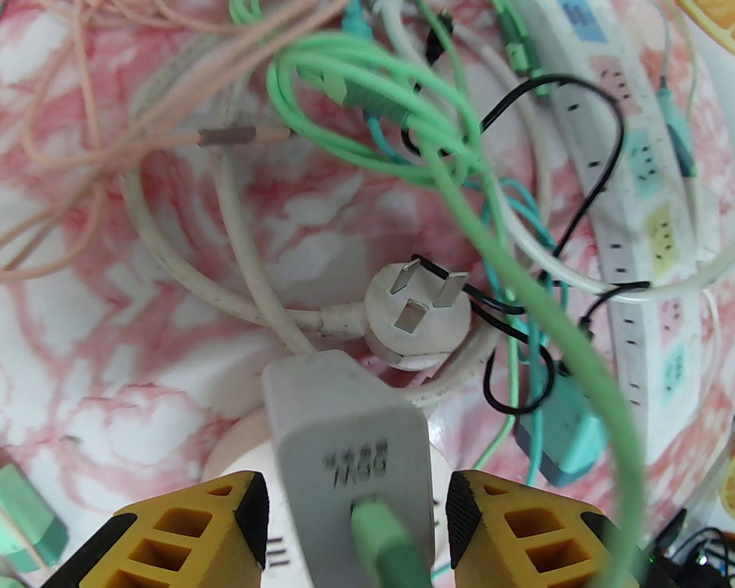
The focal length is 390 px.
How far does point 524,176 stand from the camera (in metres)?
0.163

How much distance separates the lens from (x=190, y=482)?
0.130m

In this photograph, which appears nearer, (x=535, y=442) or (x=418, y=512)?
(x=418, y=512)

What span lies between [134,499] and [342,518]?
0.393 ft

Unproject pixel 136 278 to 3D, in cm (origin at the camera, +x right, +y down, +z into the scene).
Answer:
(-8.0, -0.5, 11.9)

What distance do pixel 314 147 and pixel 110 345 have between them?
0.342 ft

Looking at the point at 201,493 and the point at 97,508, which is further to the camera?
the point at 97,508

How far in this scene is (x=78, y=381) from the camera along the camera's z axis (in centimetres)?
11.4

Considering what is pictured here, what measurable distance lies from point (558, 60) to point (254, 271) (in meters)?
0.165

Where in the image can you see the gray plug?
(343, 438)

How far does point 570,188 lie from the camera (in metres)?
0.172

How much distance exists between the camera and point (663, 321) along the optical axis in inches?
6.54

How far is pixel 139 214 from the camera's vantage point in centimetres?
11.7

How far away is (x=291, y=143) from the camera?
132 millimetres

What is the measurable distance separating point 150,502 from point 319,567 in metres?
0.039

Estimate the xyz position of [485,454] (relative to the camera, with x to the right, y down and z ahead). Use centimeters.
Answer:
(5.4, 7.2, 16.0)

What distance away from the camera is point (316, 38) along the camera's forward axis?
80 mm
